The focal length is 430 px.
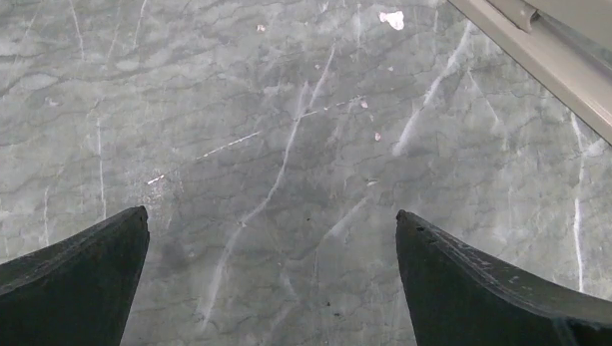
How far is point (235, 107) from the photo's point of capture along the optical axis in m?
0.187

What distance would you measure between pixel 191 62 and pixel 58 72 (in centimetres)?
5.9

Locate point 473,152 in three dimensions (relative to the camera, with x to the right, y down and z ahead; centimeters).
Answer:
(7.2, -0.9, 18.8)

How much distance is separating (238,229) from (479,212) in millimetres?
99

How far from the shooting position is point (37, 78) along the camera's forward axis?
18.5cm

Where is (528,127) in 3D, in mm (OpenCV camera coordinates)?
(98, -20, 194)

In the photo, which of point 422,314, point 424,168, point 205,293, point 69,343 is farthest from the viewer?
point 424,168

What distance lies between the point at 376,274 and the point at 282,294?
3.8cm

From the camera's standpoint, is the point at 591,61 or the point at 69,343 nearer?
the point at 69,343

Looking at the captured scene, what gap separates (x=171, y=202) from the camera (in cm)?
17.2

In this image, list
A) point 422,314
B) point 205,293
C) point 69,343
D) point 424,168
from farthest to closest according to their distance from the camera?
point 424,168 > point 205,293 > point 422,314 > point 69,343

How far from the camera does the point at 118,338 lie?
122 mm

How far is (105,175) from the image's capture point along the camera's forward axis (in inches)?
6.84

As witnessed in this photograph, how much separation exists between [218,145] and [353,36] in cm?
8.2

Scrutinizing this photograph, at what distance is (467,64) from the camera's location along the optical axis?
202 millimetres

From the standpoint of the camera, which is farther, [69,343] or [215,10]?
[215,10]

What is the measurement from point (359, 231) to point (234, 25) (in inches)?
4.38

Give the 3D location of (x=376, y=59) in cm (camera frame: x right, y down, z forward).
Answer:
(3.3, -5.2, 20.0)

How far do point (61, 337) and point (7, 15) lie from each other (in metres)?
0.174

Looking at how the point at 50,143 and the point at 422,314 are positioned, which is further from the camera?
the point at 50,143

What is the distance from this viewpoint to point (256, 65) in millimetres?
194

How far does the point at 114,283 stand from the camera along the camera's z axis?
119 mm

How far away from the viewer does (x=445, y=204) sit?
18.0cm
